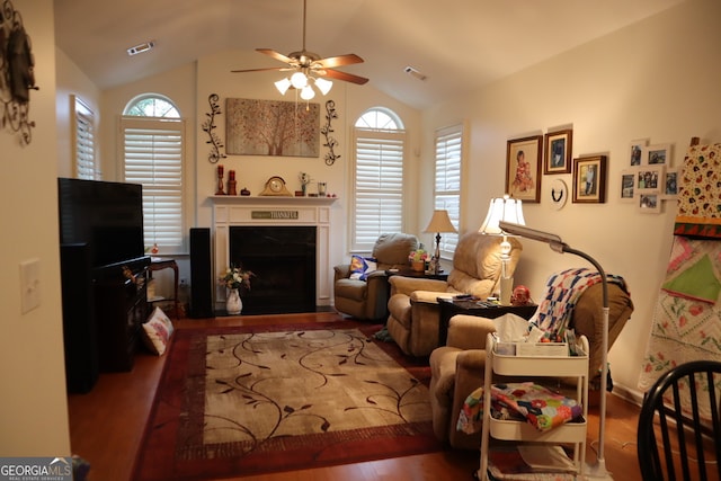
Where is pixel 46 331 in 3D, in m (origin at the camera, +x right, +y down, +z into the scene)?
(-0.81, 0.24, 1.25)

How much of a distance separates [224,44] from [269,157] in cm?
142

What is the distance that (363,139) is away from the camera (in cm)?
663

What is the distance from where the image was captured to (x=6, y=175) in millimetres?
1015

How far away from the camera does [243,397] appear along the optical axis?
3.46 metres

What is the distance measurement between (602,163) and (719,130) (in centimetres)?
86

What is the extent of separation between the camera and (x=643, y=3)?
318cm

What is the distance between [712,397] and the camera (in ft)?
3.47

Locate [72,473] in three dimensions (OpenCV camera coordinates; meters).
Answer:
(-0.64, 0.52, 1.08)

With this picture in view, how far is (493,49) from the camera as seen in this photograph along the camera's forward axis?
442 centimetres

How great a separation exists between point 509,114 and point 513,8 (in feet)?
4.11

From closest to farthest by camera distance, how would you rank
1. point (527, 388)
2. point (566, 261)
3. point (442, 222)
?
point (527, 388), point (566, 261), point (442, 222)

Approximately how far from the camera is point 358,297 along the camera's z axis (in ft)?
18.3

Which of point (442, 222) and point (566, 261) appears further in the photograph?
point (442, 222)

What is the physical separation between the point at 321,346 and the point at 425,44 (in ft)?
10.4

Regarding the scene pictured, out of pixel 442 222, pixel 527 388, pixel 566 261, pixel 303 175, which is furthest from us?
pixel 303 175

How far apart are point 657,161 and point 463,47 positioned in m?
2.15

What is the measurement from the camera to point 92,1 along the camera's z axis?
353 cm

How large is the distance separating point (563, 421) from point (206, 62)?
5561 mm

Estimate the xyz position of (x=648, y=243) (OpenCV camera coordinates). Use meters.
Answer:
(1.96, 0.02, 3.29)

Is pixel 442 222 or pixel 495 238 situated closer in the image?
pixel 495 238

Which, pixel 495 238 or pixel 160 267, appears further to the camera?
pixel 160 267

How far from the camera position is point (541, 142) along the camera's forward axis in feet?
14.1
